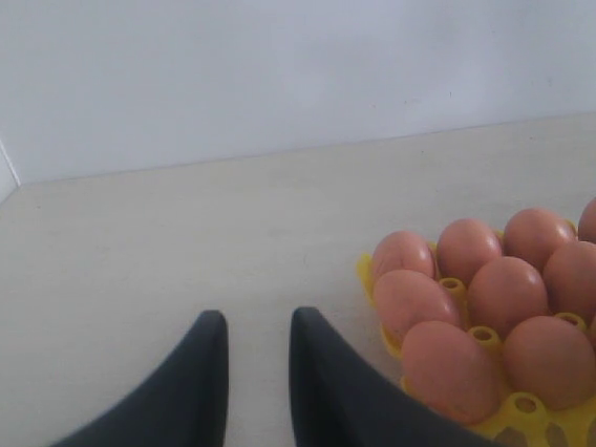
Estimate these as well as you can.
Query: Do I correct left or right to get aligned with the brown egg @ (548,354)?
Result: Right
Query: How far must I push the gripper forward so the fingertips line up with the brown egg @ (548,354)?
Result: About 0.112 meters
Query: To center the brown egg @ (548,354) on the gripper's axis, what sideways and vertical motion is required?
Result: Right by 0.137 meters and down by 0.072 meters
